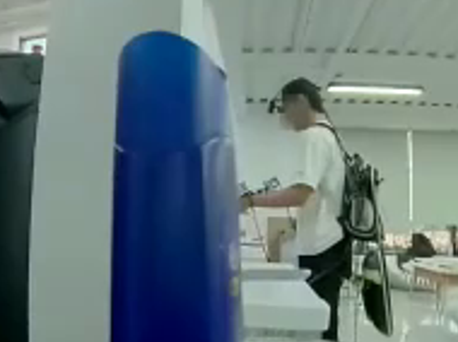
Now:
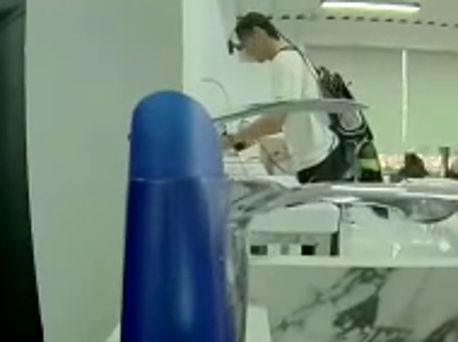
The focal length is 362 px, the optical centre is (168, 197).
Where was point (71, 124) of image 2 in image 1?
[72, 224]
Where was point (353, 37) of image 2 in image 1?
[359, 119]
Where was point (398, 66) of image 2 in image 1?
[404, 146]
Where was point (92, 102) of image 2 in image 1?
[93, 206]
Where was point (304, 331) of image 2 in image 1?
out of view
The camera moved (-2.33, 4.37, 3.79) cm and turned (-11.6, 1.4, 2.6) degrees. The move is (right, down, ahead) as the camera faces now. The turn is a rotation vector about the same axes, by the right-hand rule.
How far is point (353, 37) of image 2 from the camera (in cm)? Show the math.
In image 1: (359, 119)
Lens distortion: too large to triangulate
Estimated depth ≈ 437.7 cm
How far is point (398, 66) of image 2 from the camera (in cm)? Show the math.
In image 1: (404, 146)
Lens distortion: too large to triangulate
Estimated depth ≈ 440.0 cm
